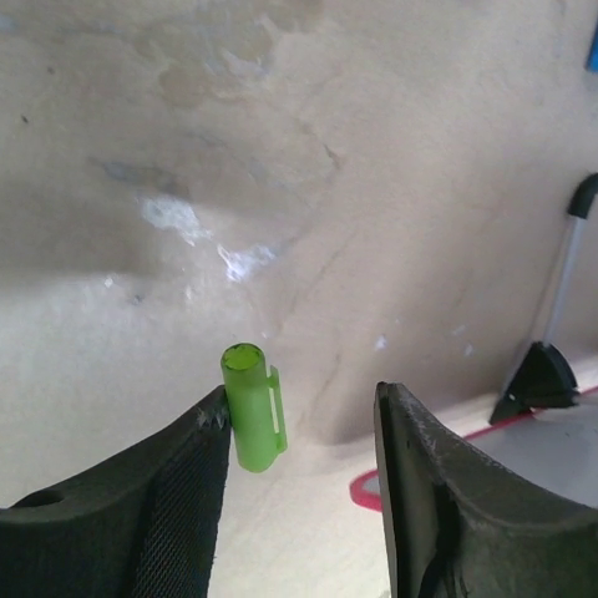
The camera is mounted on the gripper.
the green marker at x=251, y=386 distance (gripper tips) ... 22 millimetres.
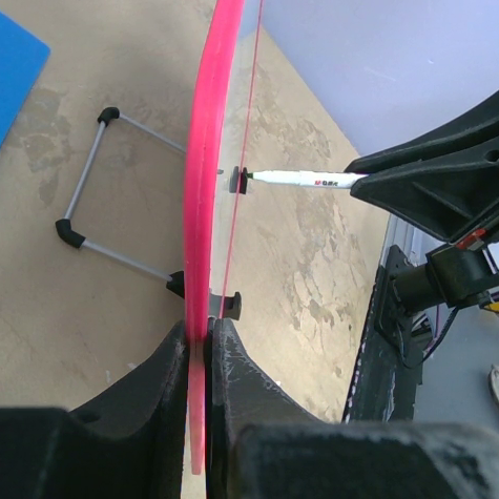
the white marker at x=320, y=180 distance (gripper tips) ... 169 millimetres.
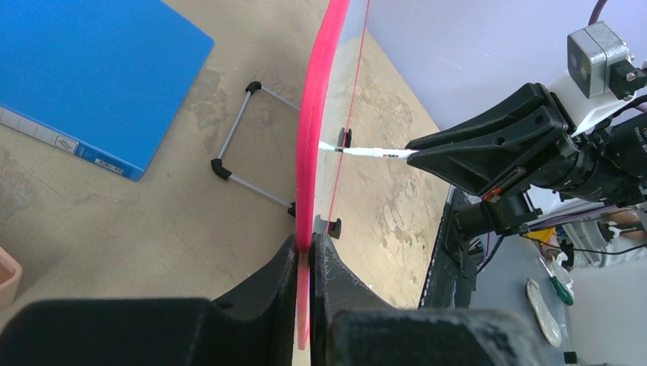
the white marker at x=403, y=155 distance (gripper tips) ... 200 millimetres.
